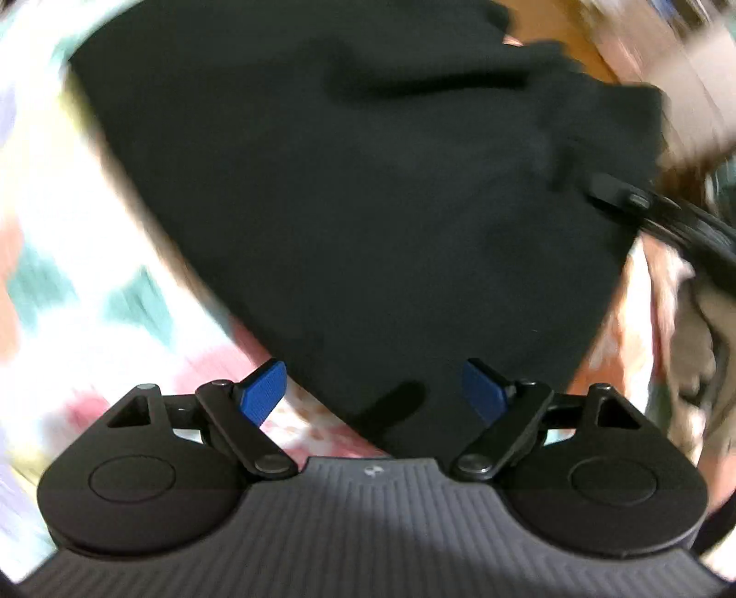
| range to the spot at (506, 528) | 44 millimetres |
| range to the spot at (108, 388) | 156 millimetres |
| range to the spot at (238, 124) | 181 millimetres |
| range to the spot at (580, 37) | 1494 millimetres |
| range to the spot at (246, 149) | 182 millimetres |
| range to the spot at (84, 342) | 154 millimetres |
